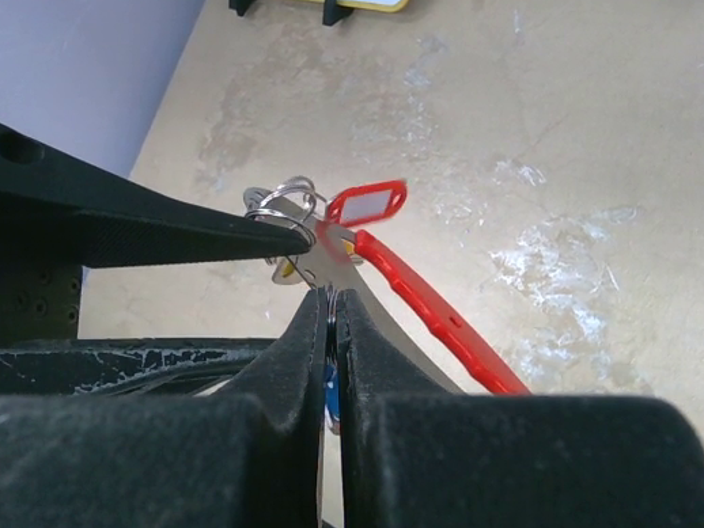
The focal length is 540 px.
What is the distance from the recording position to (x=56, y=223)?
136 millimetres

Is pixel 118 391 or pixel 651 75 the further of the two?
pixel 651 75

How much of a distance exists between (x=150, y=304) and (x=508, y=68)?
46.6 cm

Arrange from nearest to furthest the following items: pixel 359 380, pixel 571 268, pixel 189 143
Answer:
pixel 359 380 → pixel 571 268 → pixel 189 143

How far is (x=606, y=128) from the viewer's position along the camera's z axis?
17.33 inches

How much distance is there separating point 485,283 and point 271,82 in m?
0.349

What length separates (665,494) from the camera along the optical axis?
3.2cm

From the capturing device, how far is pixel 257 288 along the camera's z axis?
561 millimetres

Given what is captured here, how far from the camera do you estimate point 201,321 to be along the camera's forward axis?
0.584 m

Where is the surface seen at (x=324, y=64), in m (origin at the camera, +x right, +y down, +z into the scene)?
(-0.031, -0.223, 0.588)

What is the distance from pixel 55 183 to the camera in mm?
125

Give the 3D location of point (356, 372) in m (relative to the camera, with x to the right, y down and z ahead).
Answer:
(0.001, 0.018, 0.089)

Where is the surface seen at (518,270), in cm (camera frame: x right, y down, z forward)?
(13.9, 0.5, 44.7)

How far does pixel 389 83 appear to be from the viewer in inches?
21.45

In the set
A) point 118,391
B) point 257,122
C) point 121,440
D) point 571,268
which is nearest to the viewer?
point 121,440

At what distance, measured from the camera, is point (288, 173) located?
1.889 feet

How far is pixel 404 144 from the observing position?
1.709 ft

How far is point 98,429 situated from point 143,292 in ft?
2.110

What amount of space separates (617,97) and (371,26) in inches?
10.50

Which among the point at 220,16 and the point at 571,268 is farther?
the point at 220,16

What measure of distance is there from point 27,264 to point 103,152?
58.0cm

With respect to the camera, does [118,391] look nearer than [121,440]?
No

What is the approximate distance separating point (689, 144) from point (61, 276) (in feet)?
1.444
